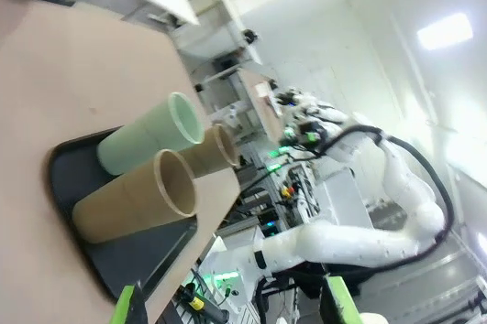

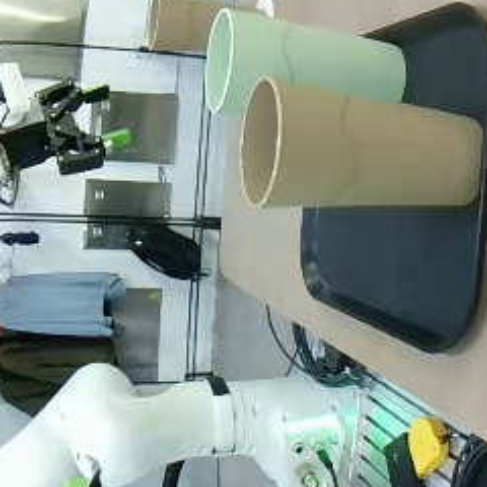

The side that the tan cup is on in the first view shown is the left.
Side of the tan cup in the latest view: right.
